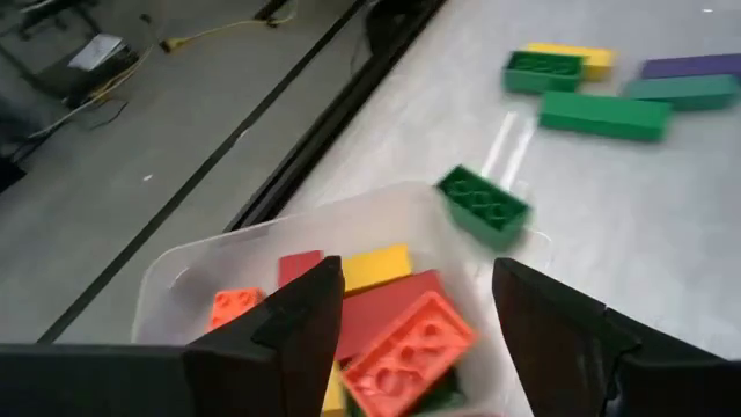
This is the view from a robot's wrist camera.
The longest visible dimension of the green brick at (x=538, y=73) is 7 cm.
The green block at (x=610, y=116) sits 29 cm from the camera.
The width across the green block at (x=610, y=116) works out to 3 cm.
